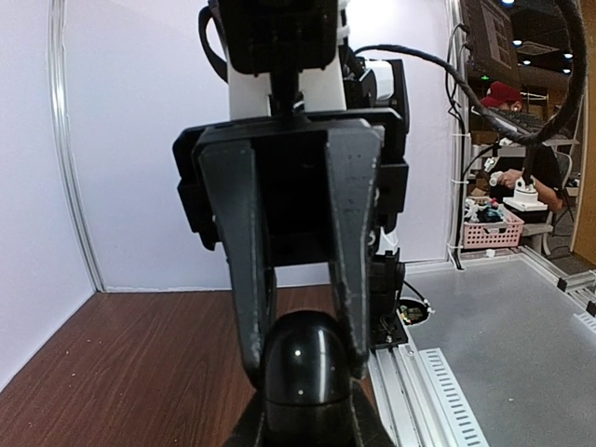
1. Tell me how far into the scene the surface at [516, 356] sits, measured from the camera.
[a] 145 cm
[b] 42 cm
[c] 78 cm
b
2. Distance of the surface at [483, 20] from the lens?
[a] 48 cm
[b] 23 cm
a
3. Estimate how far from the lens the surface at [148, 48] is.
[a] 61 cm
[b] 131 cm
a
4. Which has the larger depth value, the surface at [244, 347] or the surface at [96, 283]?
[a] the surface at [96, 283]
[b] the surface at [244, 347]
a
